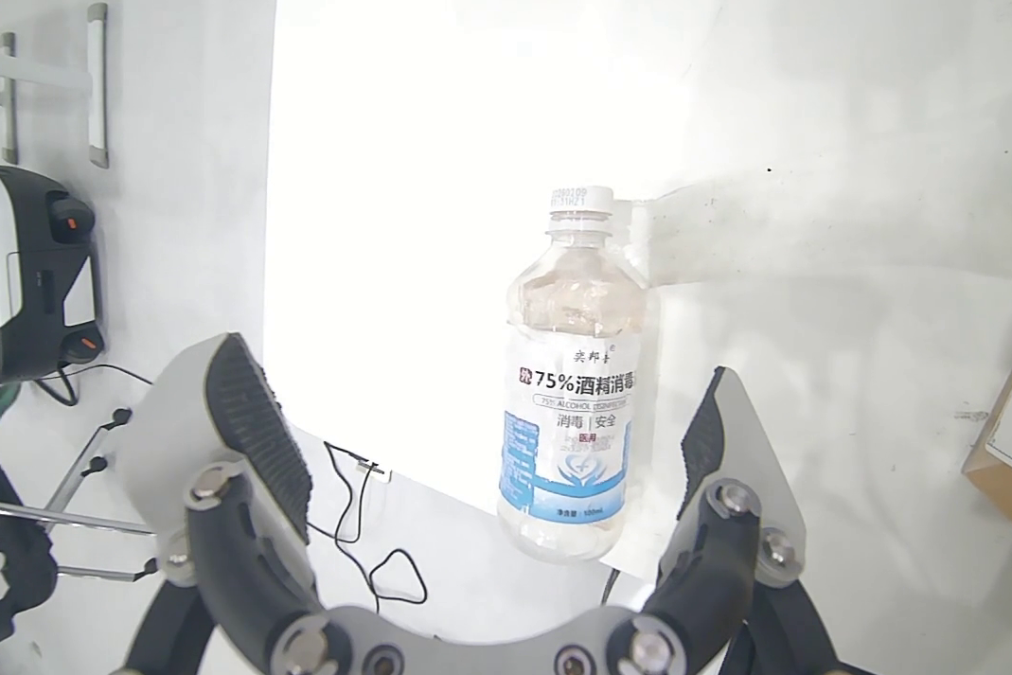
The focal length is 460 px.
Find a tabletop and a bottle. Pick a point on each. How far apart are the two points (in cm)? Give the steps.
Tabletop: pixel (794, 129), depth ≈ 19.5 cm
Bottle: pixel (571, 432), depth ≈ 20.5 cm
Offset in the image plane ≈ 16.8 cm
Depth offset = 20.5 - 19.5 = 1.0 cm
Straight-line distance = sqrt(offset in the image plane^2 + depth offset^2) = sqrt(16.8^2 + 1.0^2) = 16.8 cm
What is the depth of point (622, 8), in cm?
21.4
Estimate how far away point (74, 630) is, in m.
2.24
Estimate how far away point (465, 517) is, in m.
1.08
